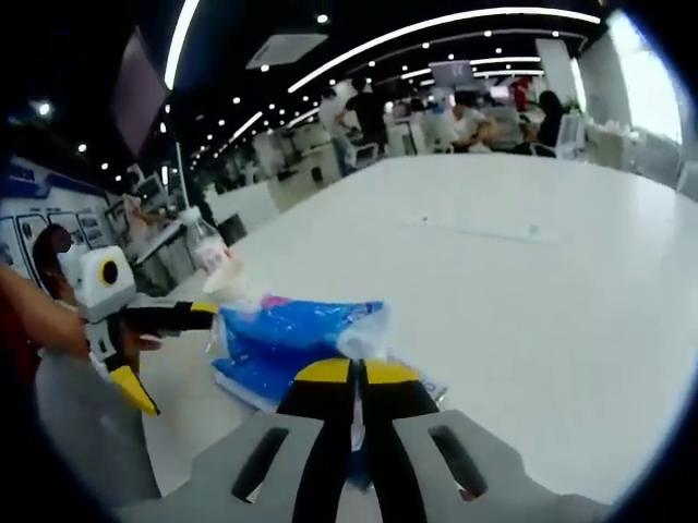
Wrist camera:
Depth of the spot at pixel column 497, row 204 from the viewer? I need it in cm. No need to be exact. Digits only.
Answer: 38
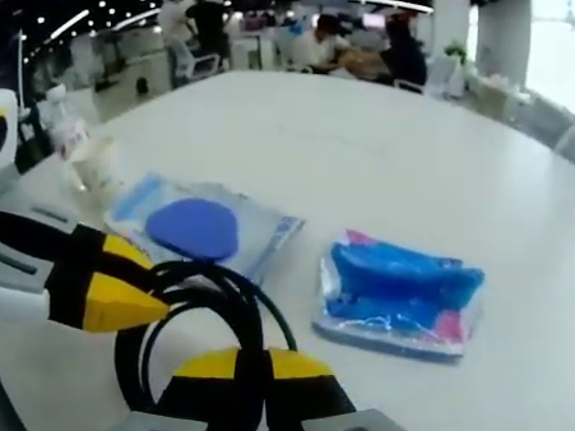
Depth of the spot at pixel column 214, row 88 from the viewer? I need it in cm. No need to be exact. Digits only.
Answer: 81
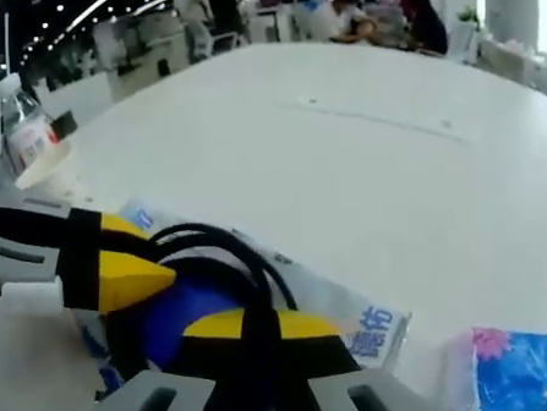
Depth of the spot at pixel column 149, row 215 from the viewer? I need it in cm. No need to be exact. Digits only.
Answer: 19
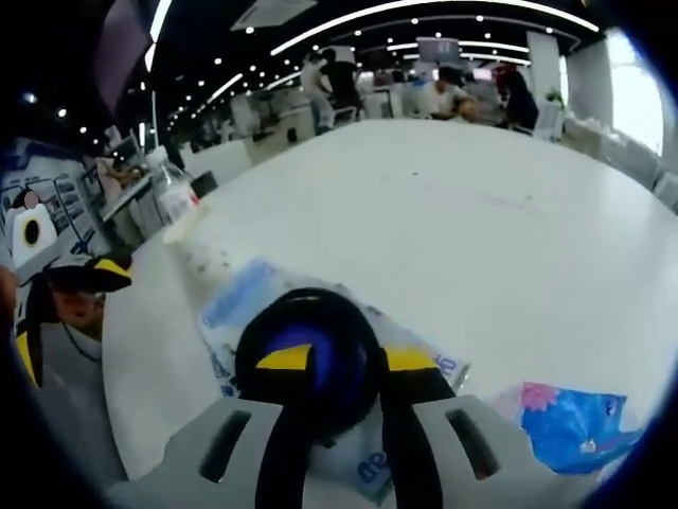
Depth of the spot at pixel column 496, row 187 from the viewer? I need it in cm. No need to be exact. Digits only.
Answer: 29
